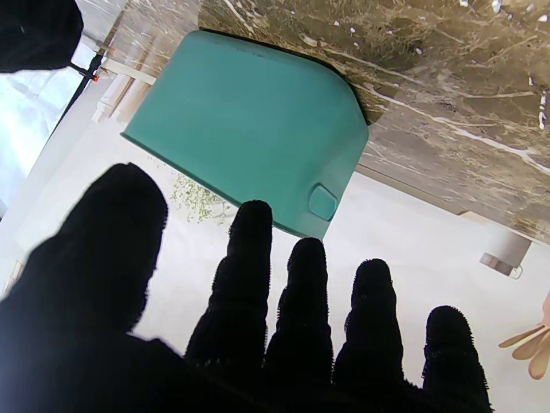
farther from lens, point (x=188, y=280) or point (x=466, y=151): Point (x=188, y=280)
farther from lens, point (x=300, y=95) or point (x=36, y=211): Point (x=36, y=211)
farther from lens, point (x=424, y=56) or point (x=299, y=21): Point (x=299, y=21)
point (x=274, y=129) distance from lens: 27.3 centimeters
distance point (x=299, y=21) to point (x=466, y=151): 19.6 centimeters
